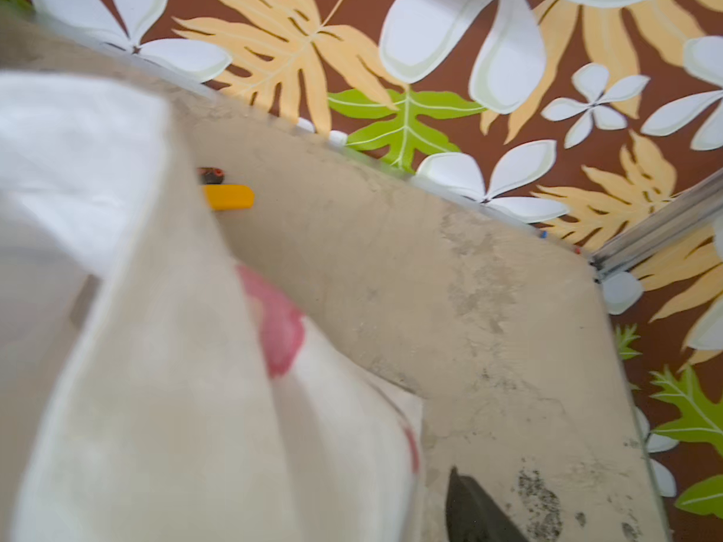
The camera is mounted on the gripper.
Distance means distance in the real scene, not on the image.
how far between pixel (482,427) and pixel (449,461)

2.1 inches.

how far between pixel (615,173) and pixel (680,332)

8.3 inches.

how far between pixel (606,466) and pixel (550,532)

4.5 inches.

